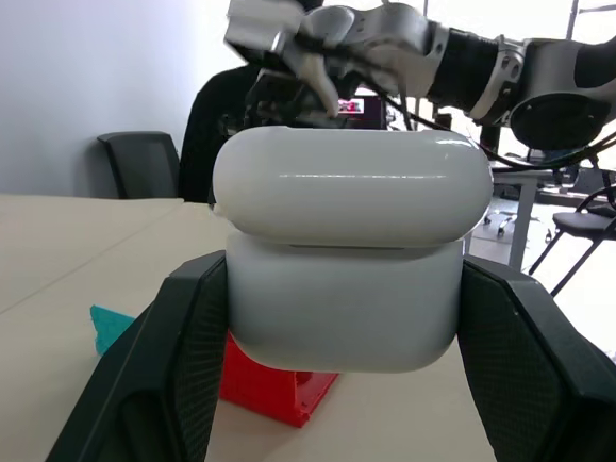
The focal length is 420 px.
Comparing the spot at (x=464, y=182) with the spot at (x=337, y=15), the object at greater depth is the spot at (x=337, y=15).
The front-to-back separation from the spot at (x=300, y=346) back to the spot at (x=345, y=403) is 18.4 centimeters.
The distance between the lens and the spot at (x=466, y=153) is 8.0 centimeters.
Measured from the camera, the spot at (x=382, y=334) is 8.5 centimeters away.
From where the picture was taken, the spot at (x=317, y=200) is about 7.8 centimeters away.
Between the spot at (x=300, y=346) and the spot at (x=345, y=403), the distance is 20.6 centimeters.
